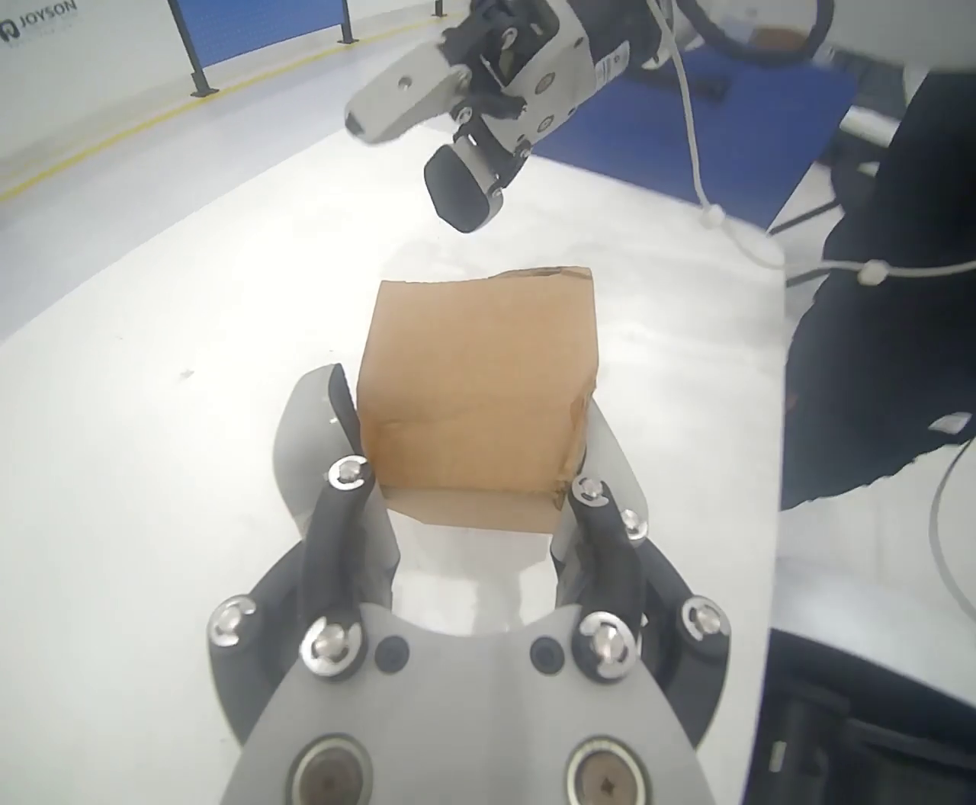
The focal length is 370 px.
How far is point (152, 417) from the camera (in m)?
0.250
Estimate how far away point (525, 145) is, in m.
0.216
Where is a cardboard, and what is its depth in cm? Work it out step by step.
Position in the image: (476, 386)
Endpoints: (358, 387), (588, 402)
Size in the image = √((588 − 358)² + (402 − 387)²) = 230 px
Real size ≈ 6.9 cm
Distance from the camera = focal length × real size / size in the image = 370 × 6.9 / 230 = 11.1 cm
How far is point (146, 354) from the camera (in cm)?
27.9
